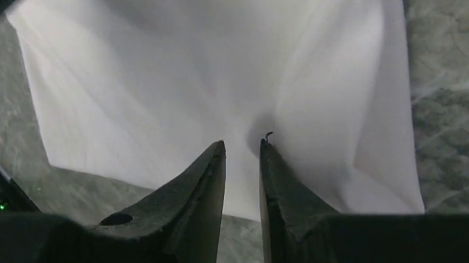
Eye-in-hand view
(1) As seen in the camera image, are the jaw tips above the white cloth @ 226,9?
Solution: No.
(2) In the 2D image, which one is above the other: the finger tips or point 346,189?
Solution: In the 2D image, the finger tips are above point 346,189.
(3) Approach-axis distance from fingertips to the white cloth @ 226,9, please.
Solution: Around 0.048 meters to go.
